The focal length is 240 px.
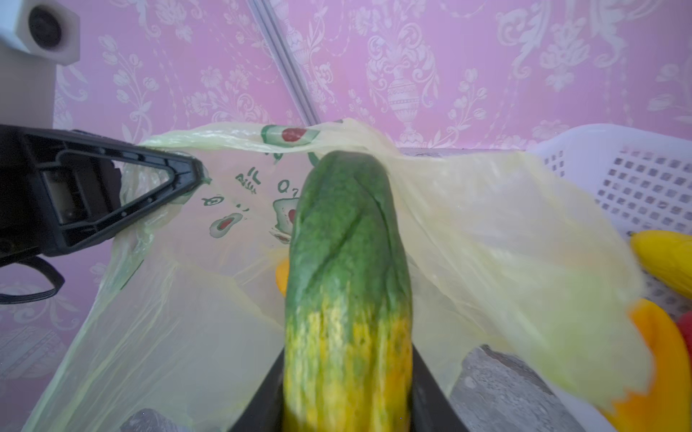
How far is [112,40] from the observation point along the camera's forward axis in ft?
1.434

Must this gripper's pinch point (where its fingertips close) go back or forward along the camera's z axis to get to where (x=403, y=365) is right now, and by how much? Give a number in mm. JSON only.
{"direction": "back", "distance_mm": 26}

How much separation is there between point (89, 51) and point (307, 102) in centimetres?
46.3

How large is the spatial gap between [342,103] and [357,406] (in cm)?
70.6

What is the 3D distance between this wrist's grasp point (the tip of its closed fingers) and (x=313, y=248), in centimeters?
4.6

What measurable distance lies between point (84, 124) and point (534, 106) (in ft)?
2.624

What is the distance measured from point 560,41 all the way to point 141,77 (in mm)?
730

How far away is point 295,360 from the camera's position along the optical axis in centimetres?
6.7

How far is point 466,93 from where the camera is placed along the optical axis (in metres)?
0.484

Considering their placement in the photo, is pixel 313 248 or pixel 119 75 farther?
pixel 119 75

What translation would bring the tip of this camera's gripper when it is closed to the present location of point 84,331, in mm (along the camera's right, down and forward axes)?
(-179, 27, 71)

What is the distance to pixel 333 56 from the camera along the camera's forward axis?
606mm

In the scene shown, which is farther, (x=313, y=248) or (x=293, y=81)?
(x=293, y=81)

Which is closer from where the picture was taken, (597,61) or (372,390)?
(372,390)

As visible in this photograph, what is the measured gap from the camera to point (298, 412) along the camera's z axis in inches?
2.51

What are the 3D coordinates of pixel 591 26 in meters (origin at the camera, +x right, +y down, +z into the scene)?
(0.338, -0.240, 0.336)

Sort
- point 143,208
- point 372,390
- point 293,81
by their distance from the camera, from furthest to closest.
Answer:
point 293,81, point 143,208, point 372,390

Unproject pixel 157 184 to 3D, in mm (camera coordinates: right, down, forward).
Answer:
(-124, -16, 158)

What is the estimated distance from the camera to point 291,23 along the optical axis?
613mm

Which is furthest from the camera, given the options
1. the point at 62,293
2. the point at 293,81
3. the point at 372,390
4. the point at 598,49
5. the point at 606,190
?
the point at 293,81

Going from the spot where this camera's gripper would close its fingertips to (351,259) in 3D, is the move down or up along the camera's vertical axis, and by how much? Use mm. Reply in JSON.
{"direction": "up", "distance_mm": 37}

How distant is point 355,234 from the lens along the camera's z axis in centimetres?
7.7

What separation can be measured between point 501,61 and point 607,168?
235 mm

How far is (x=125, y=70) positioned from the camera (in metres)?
0.456

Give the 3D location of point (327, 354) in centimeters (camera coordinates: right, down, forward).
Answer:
(-0.5, 3.6, 6.5)

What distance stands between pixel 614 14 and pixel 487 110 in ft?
0.618

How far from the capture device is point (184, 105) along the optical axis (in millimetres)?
533
